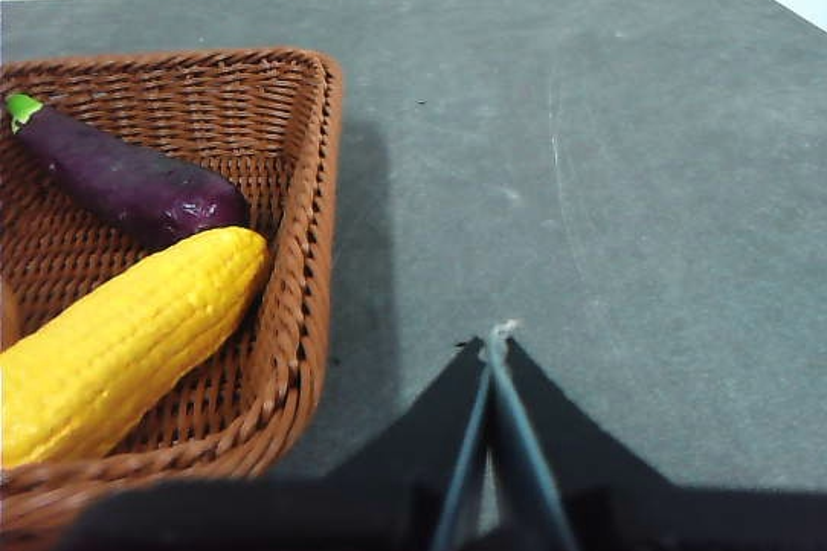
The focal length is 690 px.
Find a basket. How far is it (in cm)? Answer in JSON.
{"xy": [299, 235], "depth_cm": 25.0}
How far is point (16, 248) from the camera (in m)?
0.320
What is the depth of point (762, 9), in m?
0.673
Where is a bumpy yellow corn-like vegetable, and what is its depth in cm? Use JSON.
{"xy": [113, 341], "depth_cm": 21.9}
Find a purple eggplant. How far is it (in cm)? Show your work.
Pixel: (128, 180)
Edges: (111, 223), (142, 147)
Apparent span = sqrt((142 - 111)^2 + (223 - 147)^2) = 82 px
Real span ≈ 3.8 cm
Distance = focal length * real span / apparent span = 690 * 3.8 / 82 = 32.0 cm
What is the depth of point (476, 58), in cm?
55.6
